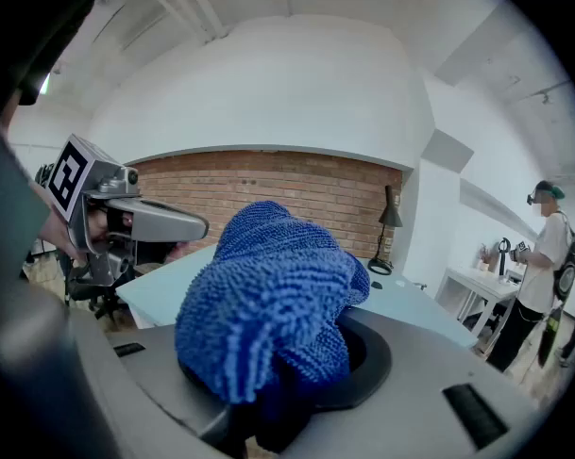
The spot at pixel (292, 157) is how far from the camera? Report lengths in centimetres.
91.1cm or so.
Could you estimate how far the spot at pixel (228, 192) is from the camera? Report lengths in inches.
That's 39.7in.
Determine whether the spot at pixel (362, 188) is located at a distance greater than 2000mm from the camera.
nope
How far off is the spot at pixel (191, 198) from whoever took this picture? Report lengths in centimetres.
The camera is 106.0cm from the spot at pixel (191, 198).
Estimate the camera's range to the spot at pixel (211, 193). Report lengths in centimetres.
About 102.8cm from the camera.
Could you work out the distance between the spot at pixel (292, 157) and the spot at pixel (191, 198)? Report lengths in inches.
~35.0in
